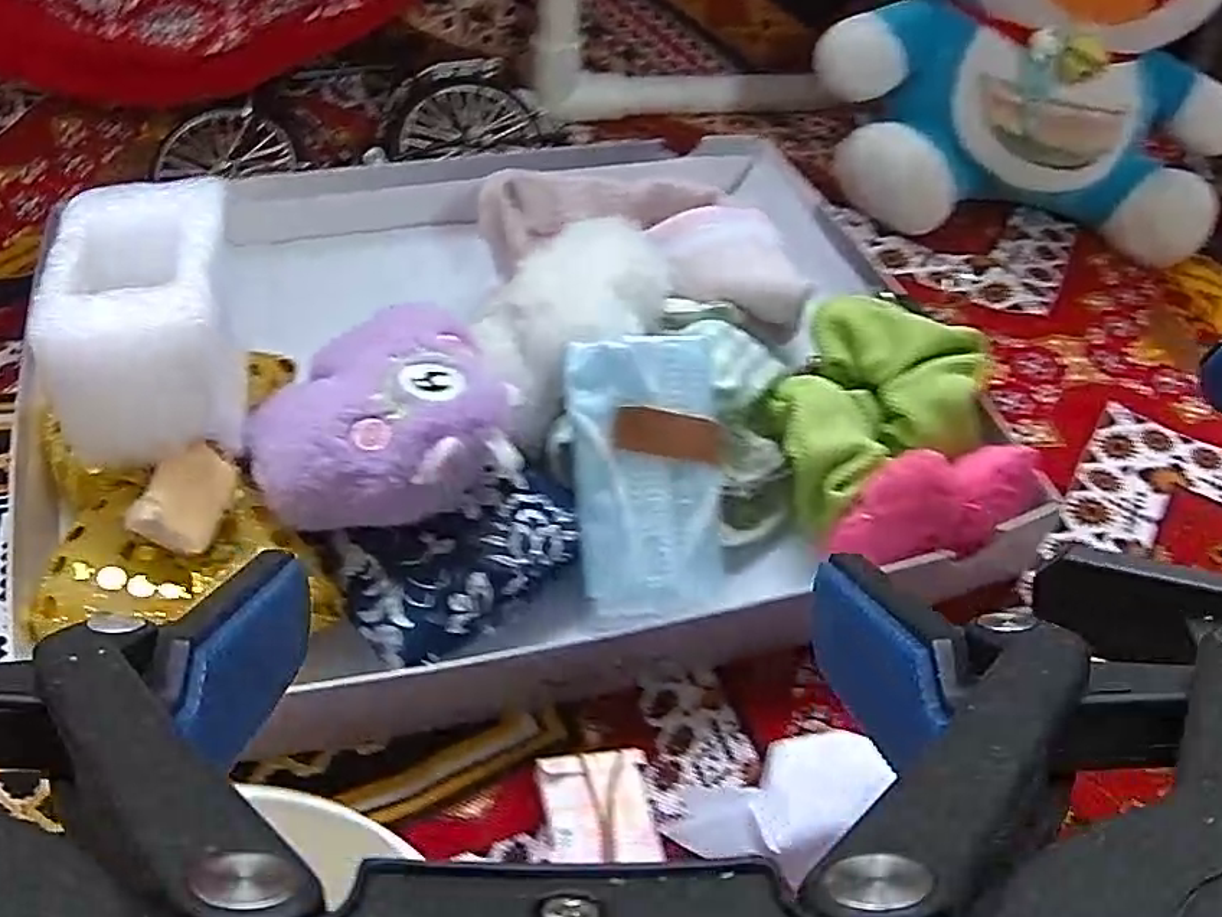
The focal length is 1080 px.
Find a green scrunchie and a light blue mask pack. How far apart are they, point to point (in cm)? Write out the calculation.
Green scrunchie: pixel (879, 390), depth ≈ 32.9 cm
Light blue mask pack: pixel (649, 469), depth ≈ 28.8 cm
Gap across the image ≈ 7.8 cm
Depth gap = 32.9 − 28.8 = 4.1 cm
Distance = √(gap across the image² + depth gap²) = √(7.8² + 4.1²) = 8.8 cm
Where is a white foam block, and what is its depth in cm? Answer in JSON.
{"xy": [130, 325], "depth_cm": 24.8}
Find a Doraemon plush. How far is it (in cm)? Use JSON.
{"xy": [1052, 36], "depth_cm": 42.6}
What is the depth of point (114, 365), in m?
0.249
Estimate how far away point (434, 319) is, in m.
0.305
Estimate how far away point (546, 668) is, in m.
0.259
